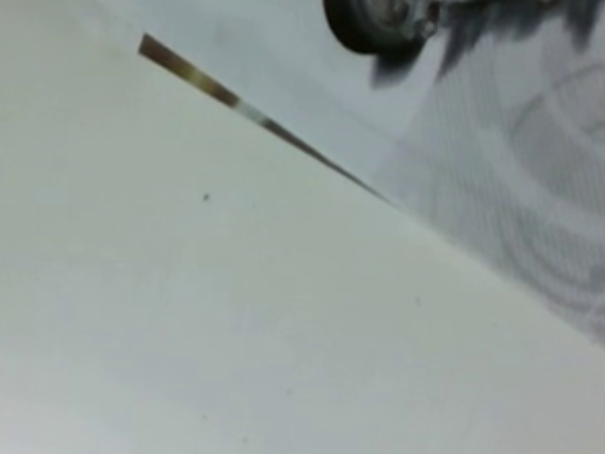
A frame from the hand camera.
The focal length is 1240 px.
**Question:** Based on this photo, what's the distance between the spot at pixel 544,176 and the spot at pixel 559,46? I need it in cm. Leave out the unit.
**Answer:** 2.3

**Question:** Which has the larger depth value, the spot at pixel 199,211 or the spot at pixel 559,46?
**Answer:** spot at pixel 199,211

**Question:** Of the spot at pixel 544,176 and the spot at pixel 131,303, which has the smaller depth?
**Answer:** spot at pixel 544,176

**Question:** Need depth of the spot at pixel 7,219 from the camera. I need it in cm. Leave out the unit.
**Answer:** 32.1

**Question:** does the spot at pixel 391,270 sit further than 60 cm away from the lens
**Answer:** No

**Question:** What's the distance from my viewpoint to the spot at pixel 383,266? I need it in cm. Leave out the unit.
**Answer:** 26.7

